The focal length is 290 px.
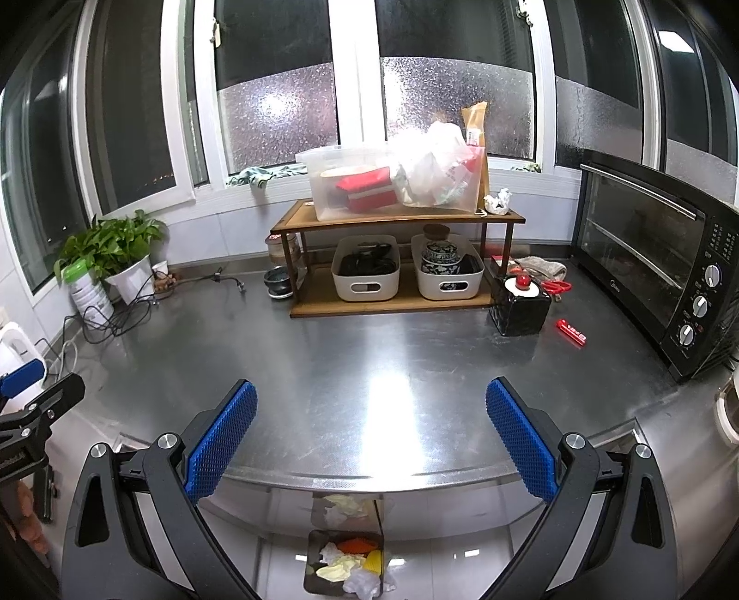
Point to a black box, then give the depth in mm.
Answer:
(519, 304), 449 mm

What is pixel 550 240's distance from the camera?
72.8cm

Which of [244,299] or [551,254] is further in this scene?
[551,254]

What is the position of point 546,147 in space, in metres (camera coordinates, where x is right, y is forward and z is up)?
(0.487, 0.576, 0.429)

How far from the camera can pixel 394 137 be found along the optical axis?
2.072 ft

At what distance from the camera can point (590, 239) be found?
2.044 ft

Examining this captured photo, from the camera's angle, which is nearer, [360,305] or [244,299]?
[360,305]

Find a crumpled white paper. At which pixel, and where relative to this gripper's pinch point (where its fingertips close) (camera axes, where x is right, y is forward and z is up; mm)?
(499, 201), offset (249, 349, 231)

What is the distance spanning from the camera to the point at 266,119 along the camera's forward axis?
59.5 cm

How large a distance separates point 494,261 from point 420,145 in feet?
1.246

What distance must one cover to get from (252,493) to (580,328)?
2.425 feet

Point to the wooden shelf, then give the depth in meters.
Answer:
(396, 219), 0.480 meters

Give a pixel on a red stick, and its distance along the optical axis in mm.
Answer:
(572, 333), 453 mm

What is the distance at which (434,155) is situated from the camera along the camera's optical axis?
42.2 cm

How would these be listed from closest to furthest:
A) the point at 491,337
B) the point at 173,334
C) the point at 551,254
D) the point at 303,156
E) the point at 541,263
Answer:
1. the point at 303,156
2. the point at 491,337
3. the point at 173,334
4. the point at 541,263
5. the point at 551,254

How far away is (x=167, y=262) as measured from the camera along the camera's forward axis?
0.779m

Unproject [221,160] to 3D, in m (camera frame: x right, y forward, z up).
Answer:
(-0.400, 0.624, 0.387)

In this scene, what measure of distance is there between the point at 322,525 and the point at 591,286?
935mm

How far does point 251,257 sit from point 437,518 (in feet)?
2.736

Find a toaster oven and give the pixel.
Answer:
(655, 258)

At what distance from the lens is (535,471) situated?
0.066 m

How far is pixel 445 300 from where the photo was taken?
580 millimetres
